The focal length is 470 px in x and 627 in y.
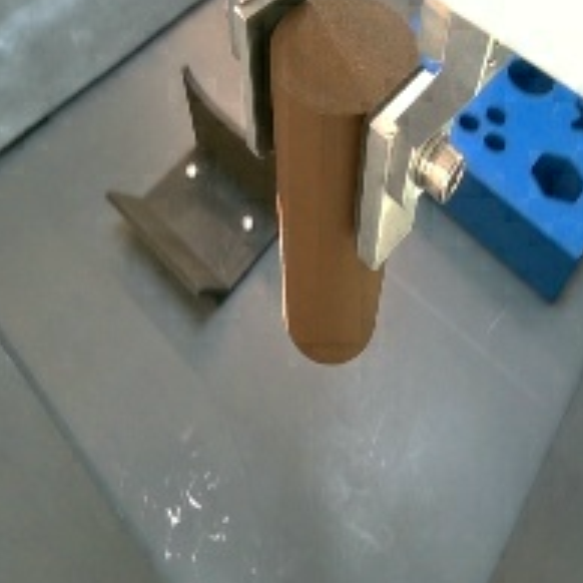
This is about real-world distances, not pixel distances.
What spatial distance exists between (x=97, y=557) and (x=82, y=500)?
0.04m

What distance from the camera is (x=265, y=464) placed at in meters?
0.34

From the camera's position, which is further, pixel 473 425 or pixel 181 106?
pixel 181 106

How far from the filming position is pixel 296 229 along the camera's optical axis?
0.14 metres

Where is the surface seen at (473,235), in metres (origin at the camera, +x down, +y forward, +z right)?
(-0.037, 0.413, 0.162)

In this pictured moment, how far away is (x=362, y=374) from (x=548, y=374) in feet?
0.47

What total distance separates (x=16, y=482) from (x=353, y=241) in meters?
0.27

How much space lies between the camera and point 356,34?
0.391ft

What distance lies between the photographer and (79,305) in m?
0.41

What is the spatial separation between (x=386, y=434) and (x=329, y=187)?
0.25m

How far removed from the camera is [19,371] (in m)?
0.37

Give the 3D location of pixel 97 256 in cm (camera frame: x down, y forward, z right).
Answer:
(-2.4, 42.5, -17.4)

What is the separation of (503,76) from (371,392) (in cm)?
26.1

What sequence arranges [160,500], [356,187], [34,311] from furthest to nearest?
[34,311]
[160,500]
[356,187]

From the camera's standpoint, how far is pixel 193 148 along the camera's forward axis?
1.518 feet

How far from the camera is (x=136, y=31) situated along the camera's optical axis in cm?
54.5

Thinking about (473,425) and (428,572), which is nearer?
(428,572)

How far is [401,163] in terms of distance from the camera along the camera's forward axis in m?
0.10

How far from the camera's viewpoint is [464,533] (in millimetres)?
316

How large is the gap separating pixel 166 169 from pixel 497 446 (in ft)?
1.14

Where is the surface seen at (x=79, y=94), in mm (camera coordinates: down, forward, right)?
(-164, 519, -235)

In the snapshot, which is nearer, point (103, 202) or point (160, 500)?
point (160, 500)

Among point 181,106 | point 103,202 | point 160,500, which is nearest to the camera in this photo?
point 160,500
